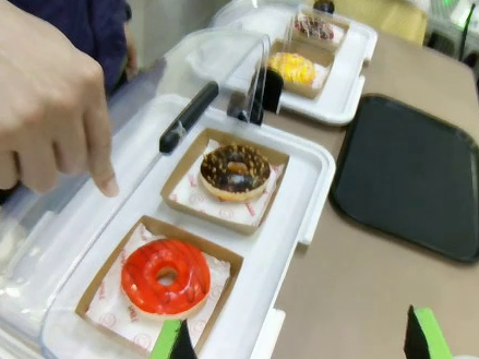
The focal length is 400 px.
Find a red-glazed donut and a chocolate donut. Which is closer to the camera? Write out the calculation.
Red-glazed donut: pixel (160, 258), depth ≈ 40.2 cm
Chocolate donut: pixel (236, 172), depth ≈ 51.3 cm
Depths: 40.2 < 51.3
Closer to the camera: red-glazed donut
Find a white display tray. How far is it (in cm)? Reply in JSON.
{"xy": [240, 342], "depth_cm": 39.6}
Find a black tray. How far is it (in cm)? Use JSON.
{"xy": [410, 180], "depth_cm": 61.5}
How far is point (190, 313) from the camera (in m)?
0.388
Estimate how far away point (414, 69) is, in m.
0.883
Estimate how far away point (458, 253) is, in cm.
53.4
